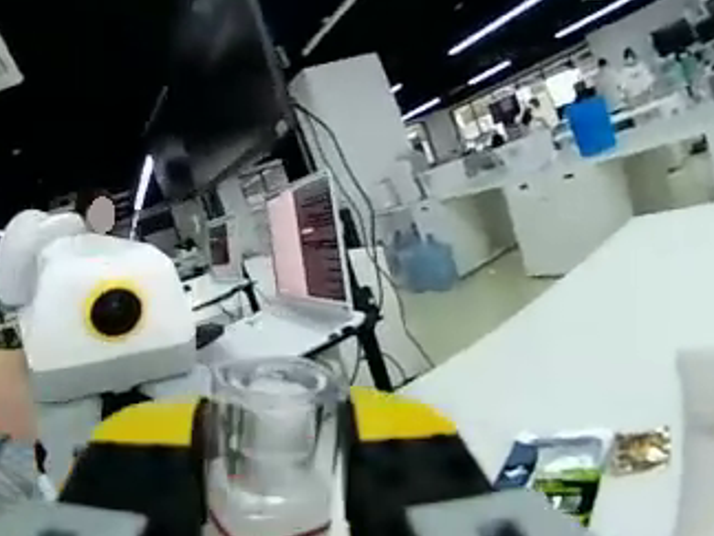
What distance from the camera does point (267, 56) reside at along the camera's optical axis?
20.71 inches

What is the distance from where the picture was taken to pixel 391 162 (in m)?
4.624

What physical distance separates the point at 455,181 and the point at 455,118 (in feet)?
6.432

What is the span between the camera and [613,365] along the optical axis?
54.4cm

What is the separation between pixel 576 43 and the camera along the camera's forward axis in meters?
5.138

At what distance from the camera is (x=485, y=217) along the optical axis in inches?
155.88

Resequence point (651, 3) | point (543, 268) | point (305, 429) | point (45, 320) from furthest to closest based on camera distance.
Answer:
point (651, 3) → point (543, 268) → point (45, 320) → point (305, 429)

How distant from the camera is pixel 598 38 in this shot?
4907mm

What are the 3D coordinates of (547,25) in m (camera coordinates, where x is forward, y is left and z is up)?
(5.003, -2.593, 2.935)

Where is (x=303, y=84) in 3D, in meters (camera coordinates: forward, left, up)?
(4.627, 0.546, 1.942)

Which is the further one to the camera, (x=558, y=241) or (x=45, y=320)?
(x=558, y=241)

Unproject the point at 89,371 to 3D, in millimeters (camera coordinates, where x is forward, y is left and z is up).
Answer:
(161, 104, -46)

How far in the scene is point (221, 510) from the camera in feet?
0.335

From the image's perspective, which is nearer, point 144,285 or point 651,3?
point 144,285

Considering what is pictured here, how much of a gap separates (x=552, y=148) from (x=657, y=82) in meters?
2.720

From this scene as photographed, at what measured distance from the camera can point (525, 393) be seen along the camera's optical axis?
1.911 feet

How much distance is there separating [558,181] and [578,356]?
235.7 centimetres

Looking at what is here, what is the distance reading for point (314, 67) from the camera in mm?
4662

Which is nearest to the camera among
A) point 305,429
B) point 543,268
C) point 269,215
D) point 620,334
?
point 305,429

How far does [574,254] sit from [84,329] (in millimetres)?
2982

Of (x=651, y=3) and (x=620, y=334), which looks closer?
(x=620, y=334)

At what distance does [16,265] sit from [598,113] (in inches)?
122.68

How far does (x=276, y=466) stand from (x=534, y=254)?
10.408 ft
